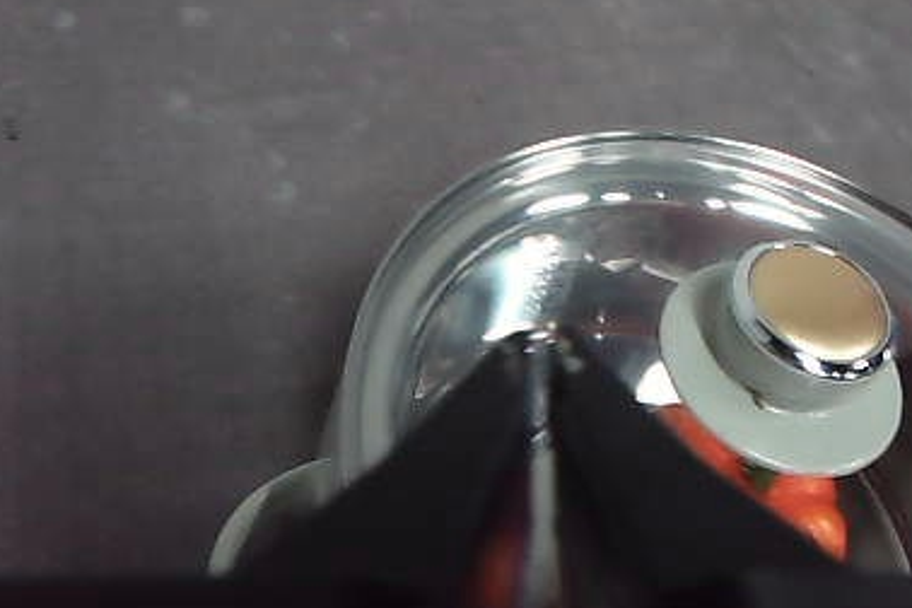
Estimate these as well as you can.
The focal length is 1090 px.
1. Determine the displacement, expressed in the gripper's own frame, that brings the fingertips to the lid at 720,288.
Right by 5.0 centimetres / down by 7.3 centimetres / forward by 15.6 centimetres
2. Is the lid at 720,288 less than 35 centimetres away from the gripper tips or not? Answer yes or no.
Yes
